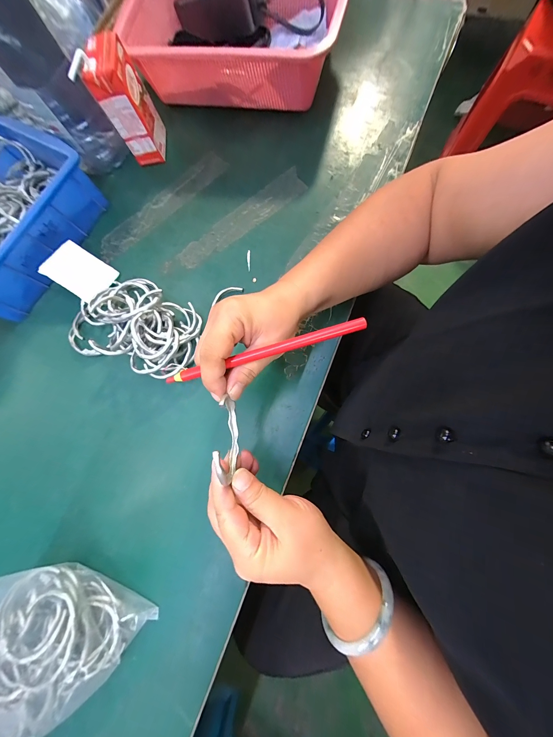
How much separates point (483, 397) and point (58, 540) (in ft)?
1.424

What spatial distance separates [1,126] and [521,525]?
26.67 inches

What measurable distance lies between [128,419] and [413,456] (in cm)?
31.0

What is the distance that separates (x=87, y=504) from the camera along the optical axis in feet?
0.985

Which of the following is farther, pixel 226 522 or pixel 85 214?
pixel 85 214

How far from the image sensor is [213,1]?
0.350m

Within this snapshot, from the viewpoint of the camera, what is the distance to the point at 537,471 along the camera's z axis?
0.445 feet

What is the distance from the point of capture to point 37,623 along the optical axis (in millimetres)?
255

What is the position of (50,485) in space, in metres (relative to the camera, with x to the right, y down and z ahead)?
(-0.269, 0.140, 0.308)

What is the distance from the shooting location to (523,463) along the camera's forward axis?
0.140 meters

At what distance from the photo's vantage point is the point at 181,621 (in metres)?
0.268

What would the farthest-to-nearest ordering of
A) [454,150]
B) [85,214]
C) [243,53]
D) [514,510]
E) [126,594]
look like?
[454,150] > [85,214] > [243,53] > [126,594] > [514,510]

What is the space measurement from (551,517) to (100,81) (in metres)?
0.551

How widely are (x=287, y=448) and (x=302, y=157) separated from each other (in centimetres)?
38.9

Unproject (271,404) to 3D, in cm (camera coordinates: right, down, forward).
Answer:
(-0.6, 4.2, 30.2)

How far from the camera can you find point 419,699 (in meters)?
0.184

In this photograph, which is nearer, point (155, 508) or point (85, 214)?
point (155, 508)

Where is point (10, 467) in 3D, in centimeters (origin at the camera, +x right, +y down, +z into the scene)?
(-32.8, 12.2, 31.9)

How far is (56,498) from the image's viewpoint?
1.000ft

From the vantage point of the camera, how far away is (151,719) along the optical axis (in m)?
0.254

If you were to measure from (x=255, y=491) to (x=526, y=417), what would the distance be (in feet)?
0.583

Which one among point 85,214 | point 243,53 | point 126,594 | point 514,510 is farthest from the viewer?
point 85,214
